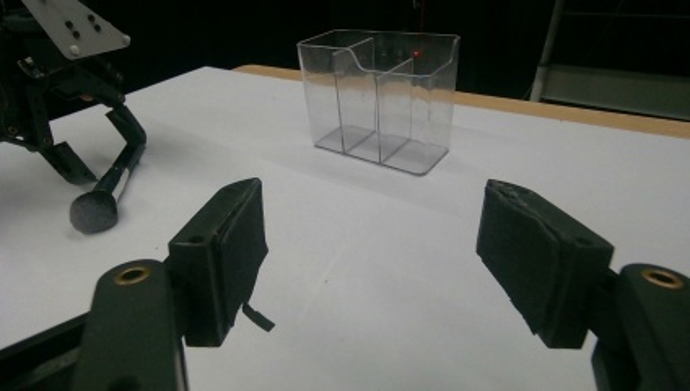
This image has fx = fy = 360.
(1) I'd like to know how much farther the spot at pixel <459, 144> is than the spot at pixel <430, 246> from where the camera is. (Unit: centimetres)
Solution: 10.9 cm
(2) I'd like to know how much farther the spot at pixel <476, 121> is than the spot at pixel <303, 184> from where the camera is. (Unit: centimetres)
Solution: 7.1 cm
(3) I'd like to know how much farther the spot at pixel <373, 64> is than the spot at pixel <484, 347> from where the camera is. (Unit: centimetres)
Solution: 15.7 cm
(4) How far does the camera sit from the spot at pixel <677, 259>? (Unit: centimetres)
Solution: 20.7 cm
